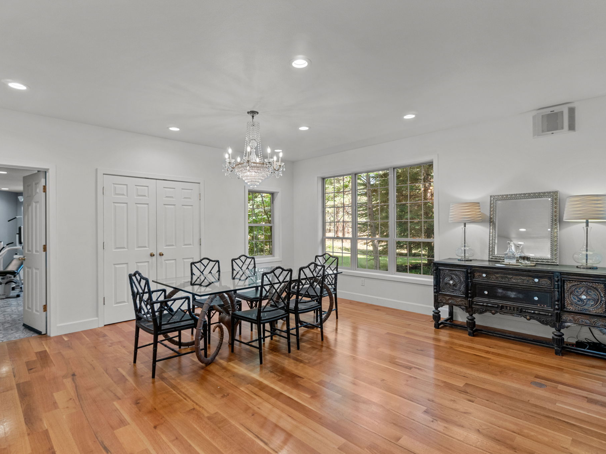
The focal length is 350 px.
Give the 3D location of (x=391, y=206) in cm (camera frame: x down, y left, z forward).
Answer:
(-34, -144, 569)

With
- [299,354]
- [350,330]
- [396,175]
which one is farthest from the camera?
[396,175]

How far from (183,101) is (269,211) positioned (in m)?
3.42

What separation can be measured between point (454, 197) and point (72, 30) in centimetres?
459

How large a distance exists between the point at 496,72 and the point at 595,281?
2.23 metres

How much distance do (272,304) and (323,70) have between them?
230 cm

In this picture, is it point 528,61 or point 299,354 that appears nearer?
point 528,61

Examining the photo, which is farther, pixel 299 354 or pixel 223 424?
pixel 299 354

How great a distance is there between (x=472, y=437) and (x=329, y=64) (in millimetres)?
2887

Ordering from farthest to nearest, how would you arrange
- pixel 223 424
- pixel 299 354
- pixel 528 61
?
pixel 299 354 → pixel 528 61 → pixel 223 424

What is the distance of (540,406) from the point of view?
2.58 m

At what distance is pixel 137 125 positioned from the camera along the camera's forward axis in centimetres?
449

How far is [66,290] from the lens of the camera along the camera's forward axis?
4237 mm

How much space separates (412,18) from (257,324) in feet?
9.09

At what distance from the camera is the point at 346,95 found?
359 cm

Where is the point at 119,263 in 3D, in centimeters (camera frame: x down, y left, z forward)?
(50, 254, 470)

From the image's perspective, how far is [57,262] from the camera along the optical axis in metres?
4.16

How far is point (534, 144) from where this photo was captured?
420cm

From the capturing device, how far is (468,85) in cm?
338

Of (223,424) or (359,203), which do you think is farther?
(359,203)

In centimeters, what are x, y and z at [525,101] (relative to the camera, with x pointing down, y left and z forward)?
(-136, -240, 384)

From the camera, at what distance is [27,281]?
14.7 ft

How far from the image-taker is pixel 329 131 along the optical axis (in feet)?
16.2
